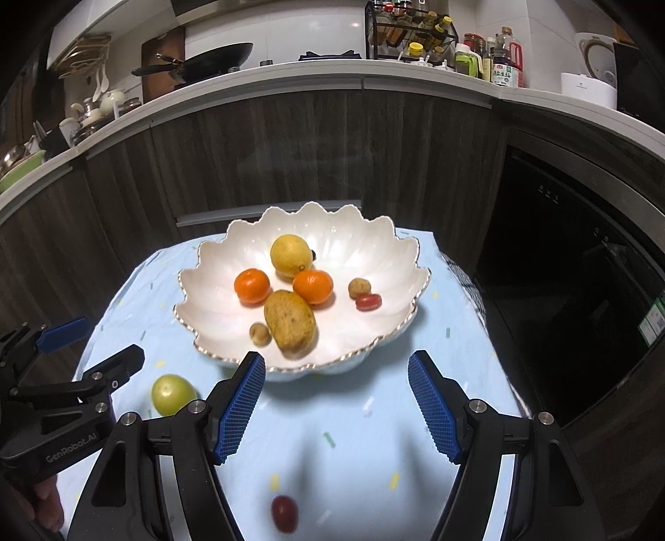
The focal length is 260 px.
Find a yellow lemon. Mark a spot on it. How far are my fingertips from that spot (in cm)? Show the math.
Where the fingertips would meet: at (338, 357), depth ≈ 12.9 cm
Yellow lemon: at (291, 255), depth ≈ 31.1 cm
Forward = object depth - fingertip depth = 31.1 - 12.9 = 18.2 cm
Right of the fingertips ≈ -5.6 cm
Down from the fingertips ≈ -7.5 cm
Total distance = √(forward² + right² + down²) = √(18.2² + (-5.6)² + (-7.5)²) = 20.5 cm
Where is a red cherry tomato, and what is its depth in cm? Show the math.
Position in the image: (368, 302)
Opposite edges: (355, 305), (381, 300)
Apparent span = √((381 - 355)² + (305 - 300)²) = 26 px
Physical span ≈ 3.1 cm
Depth = focal length · physical span / apparent span = 260 · 3.1 / 26 = 31.0 cm
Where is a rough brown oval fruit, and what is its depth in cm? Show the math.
Position in the image: (290, 323)
Opposite edges: (271, 334), (312, 310)
Apparent span = √((312 - 271)² + (334 - 310)²) = 48 px
Physical span ≈ 4.8 cm
Depth = focal length · physical span / apparent span = 260 · 4.8 / 48 = 26.0 cm
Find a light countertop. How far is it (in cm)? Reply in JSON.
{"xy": [291, 73], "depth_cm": 42.6}
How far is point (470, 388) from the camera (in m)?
0.21
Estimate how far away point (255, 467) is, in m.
0.17
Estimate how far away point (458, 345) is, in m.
0.25
